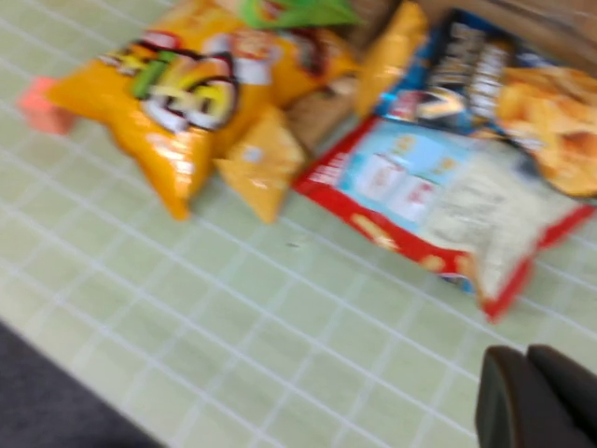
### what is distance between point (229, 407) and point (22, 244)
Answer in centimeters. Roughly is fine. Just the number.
22

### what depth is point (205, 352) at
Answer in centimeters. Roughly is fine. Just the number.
43

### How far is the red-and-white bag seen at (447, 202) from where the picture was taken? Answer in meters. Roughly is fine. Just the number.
0.43

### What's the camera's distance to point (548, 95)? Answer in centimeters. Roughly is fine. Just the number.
43

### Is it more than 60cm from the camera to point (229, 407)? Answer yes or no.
No.

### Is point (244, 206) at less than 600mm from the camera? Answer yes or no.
Yes.

